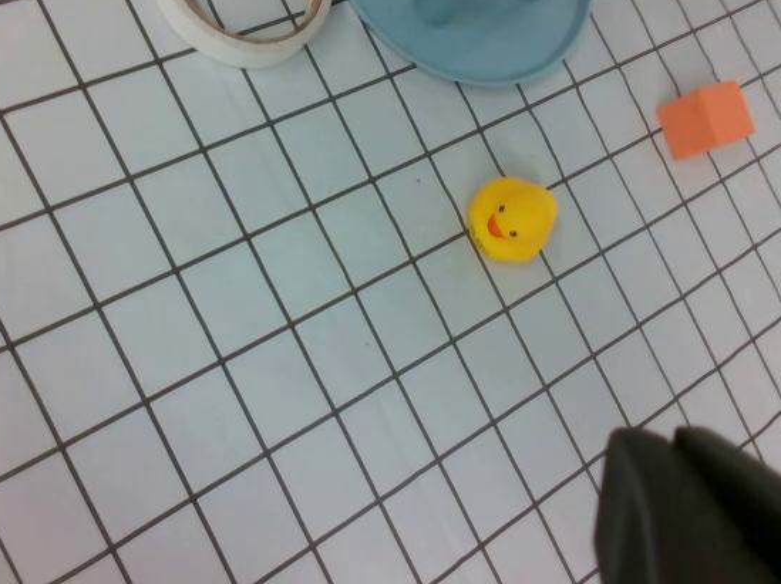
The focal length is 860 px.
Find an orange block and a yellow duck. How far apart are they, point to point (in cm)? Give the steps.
Orange block: at (706, 120), depth ≈ 52.9 cm
Yellow duck: at (509, 216), depth ≈ 44.7 cm
Offset across the image ≈ 15.1 cm
Depth offset = 52.9 - 44.7 = 8.2 cm
Total distance = sqrt(offset across the image^2 + depth offset^2) = sqrt(15.1^2 + 8.2^2) = 17.2 cm
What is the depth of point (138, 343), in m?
0.391
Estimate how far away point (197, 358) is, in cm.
40.1
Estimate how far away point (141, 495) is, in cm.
37.9
